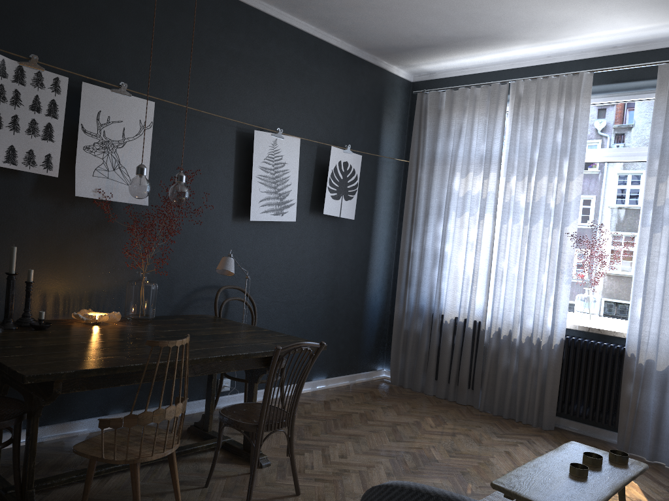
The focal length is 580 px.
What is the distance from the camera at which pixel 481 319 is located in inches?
195

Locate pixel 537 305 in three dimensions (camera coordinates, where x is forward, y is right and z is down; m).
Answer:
(4.56, 1.60, 0.36)

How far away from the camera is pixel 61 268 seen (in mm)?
3357

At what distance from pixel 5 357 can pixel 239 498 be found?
128 cm

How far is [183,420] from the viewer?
100.0 inches

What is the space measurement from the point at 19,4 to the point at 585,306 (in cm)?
426

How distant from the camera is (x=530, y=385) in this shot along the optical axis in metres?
4.59

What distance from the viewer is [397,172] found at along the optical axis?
18.6ft

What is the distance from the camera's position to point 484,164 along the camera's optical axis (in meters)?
4.94

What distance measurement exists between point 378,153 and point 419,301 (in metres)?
1.44

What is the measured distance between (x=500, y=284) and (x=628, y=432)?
4.67 feet

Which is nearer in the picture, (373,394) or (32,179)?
(32,179)

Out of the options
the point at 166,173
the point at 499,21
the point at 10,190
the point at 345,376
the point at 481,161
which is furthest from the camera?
the point at 345,376

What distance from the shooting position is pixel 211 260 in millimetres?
4135

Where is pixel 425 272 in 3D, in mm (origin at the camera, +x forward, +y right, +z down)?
(5355, 842, 117)

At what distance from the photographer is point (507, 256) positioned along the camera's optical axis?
15.7 feet

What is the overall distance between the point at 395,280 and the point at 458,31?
2.38m

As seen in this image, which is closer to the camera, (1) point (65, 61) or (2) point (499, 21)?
(1) point (65, 61)

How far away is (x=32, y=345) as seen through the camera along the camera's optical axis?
2548 millimetres

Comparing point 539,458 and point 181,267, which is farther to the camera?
point 181,267

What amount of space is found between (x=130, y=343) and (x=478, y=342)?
3.12m

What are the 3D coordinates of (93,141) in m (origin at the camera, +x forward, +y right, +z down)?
(3.33, -1.39, -0.68)

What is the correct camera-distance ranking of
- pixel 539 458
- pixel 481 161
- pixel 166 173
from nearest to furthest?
pixel 539 458
pixel 166 173
pixel 481 161
